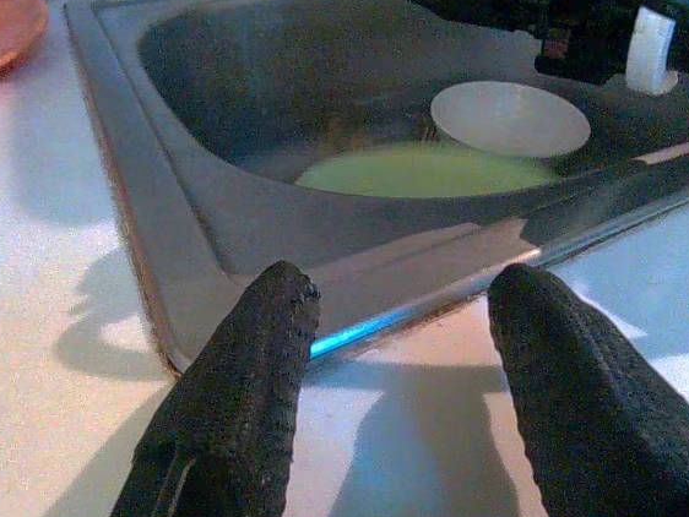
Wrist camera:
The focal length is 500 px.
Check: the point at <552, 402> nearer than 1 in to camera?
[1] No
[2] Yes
1

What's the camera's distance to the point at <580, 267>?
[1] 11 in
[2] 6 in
2

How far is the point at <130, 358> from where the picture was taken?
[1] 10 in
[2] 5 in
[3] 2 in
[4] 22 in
2

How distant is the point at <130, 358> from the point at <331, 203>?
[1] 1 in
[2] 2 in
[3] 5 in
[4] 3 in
4

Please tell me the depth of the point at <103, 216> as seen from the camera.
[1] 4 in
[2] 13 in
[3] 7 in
3

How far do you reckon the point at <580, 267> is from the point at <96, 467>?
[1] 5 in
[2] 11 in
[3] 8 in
1

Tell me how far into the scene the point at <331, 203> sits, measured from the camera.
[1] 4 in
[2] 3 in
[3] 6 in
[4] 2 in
3

